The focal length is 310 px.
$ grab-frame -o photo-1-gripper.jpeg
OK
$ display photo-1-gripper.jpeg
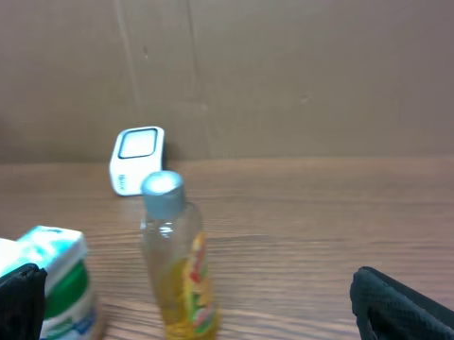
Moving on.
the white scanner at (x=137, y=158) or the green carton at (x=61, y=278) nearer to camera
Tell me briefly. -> Looks like the green carton.
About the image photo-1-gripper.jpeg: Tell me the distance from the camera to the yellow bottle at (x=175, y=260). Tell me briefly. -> 8.8 inches or so.
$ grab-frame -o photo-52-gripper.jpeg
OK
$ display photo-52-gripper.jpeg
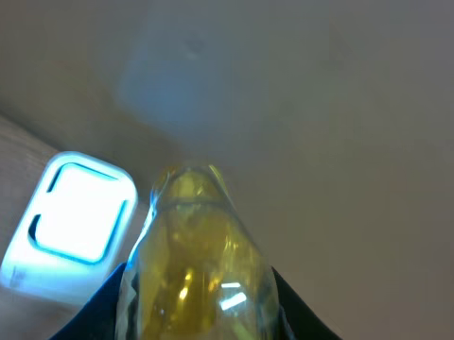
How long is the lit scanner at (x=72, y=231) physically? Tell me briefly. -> My estimate is 5.9 inches.
